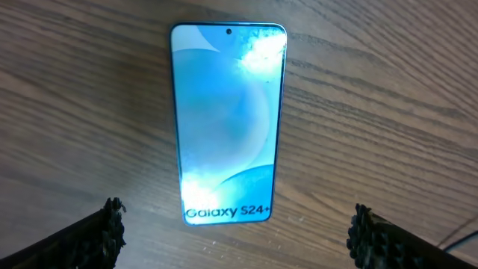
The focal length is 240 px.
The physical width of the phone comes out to 74 millimetres.
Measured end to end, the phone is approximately 155 millimetres.
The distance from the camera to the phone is 156 millimetres.
